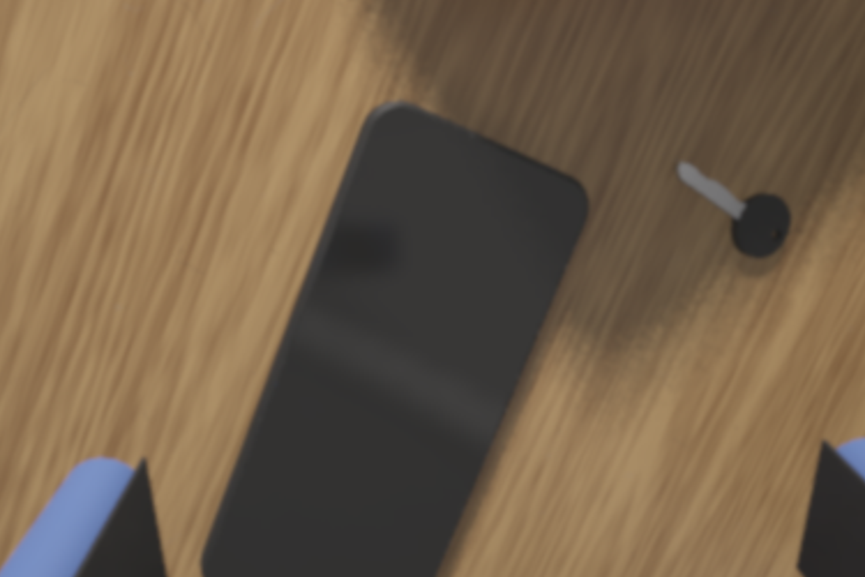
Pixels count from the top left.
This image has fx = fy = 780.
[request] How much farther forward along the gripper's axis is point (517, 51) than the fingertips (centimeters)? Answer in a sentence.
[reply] Only counting the approach direction, point (517, 51) is forward of the fingertip plane by 14.5 centimeters.
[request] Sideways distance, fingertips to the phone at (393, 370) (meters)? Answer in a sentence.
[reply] The left/right gap between the gripper fingers and the phone at (393, 370) measures 0.014 meters to the left.
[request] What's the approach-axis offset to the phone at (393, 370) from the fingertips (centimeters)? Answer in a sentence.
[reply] Projected onto the approach axis, the distance from the fingertips to the phone at (393, 370) comes to 11.3 centimeters.
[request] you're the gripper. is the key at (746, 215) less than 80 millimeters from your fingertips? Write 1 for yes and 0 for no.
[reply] 0
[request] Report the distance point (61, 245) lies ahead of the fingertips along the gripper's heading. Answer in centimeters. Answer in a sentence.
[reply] The axial distance from the jaws to point (61, 245) is 10.1 centimeters.
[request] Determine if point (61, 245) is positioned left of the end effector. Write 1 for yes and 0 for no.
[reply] 1
